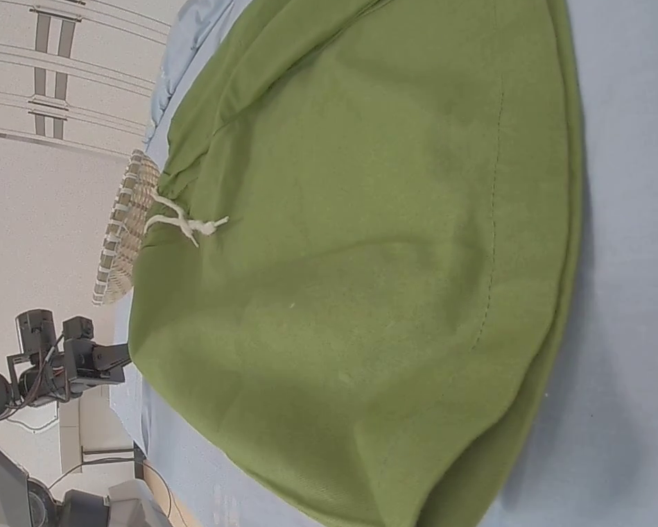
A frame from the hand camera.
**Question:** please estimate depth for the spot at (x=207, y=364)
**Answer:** Approximately 8.0 in

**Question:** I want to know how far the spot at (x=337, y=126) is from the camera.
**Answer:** Approximately 7.5 in

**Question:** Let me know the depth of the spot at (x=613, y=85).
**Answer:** Approximately 3.3 in

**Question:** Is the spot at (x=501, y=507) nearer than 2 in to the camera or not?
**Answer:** Nope

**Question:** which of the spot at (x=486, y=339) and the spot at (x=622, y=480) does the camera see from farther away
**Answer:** The spot at (x=486, y=339)

